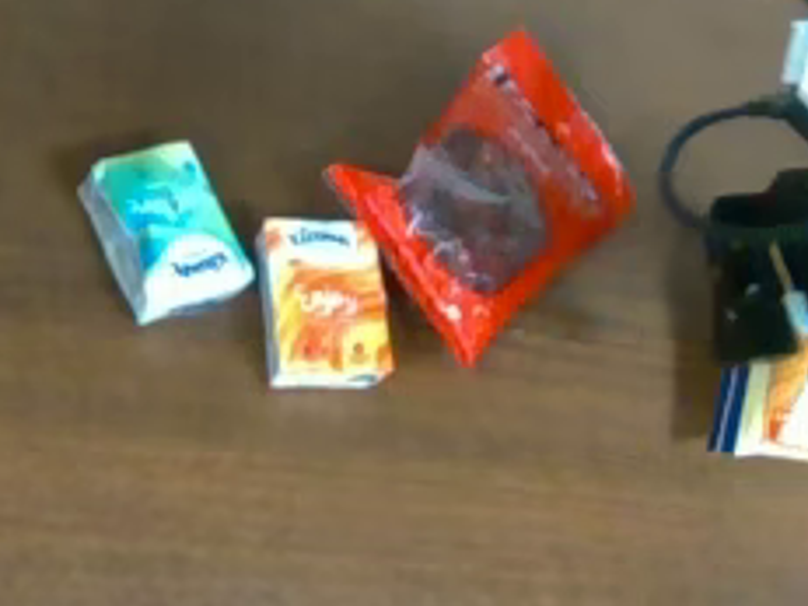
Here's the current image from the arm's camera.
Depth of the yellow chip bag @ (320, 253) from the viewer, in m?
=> Approx. 0.511 meters
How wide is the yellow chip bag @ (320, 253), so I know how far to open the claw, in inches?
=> Approx. 2.1 inches
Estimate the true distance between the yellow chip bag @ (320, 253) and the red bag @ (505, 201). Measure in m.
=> Approx. 0.103 meters
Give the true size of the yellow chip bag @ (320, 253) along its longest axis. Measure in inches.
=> Approx. 2.9 inches
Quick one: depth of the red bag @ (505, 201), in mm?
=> Approx. 554 millimeters
